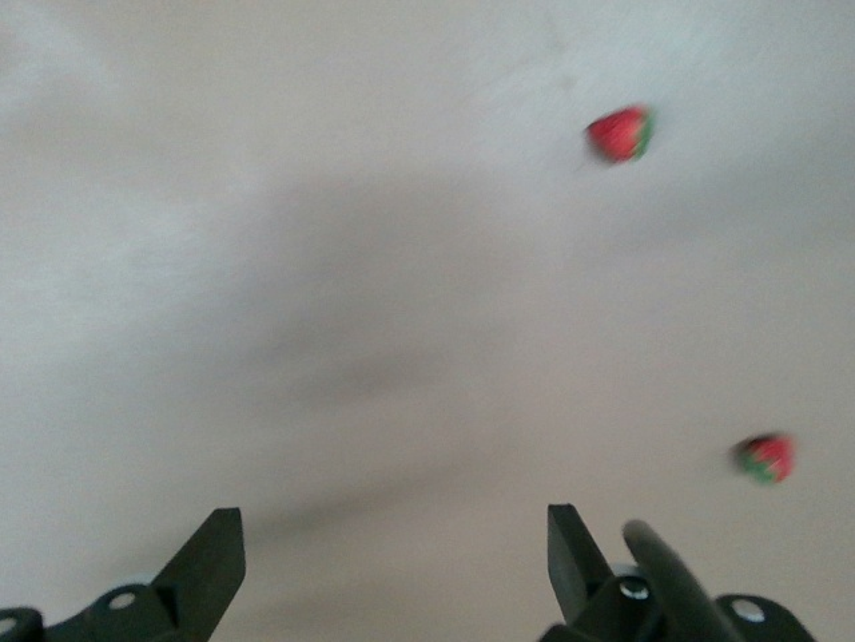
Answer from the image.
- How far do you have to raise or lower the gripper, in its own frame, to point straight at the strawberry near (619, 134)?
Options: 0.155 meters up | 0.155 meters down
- 0.155 meters up
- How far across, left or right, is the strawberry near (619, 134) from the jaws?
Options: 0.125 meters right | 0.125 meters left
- 0.125 meters right
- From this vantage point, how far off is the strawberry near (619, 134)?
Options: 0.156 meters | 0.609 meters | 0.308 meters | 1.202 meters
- 0.308 meters
